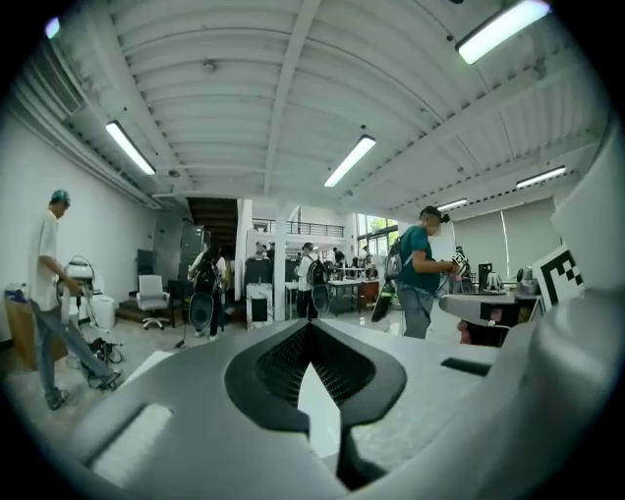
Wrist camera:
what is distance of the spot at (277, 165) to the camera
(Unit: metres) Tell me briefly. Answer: The camera is 2.3 metres from the spot at (277, 165).
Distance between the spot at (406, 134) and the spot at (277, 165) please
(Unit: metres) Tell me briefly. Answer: Approximately 2.0 metres.
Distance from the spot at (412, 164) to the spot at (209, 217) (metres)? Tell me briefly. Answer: Straight line: 4.5 metres.
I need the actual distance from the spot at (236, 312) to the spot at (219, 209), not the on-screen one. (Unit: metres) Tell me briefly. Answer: It's about 2.5 metres.
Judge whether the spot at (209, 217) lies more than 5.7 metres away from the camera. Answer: no
